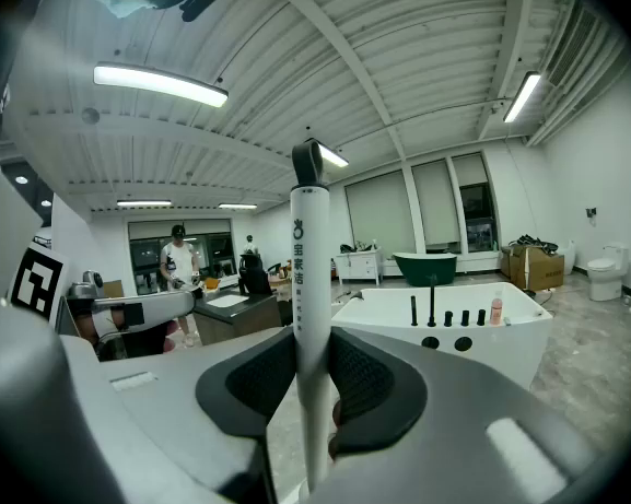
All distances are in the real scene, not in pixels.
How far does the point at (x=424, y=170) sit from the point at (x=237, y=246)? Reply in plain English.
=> The vector from the point at (x=237, y=246) to the point at (x=424, y=170) has a length of 5.92 m.
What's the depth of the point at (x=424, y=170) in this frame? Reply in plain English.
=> The point at (x=424, y=170) has a depth from the camera of 2.93 m.
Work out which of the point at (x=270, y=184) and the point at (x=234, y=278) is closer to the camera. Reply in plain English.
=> In this photo, of the point at (x=270, y=184) and the point at (x=234, y=278), the one closer to the camera is the point at (x=270, y=184).
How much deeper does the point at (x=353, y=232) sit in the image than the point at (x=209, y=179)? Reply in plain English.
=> The additional distance from the camera to the point at (x=353, y=232), beyond the point at (x=209, y=179), is 1.24 m.
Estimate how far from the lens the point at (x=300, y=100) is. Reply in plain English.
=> The estimated depth of the point at (x=300, y=100) from the camera is 1.46 m.
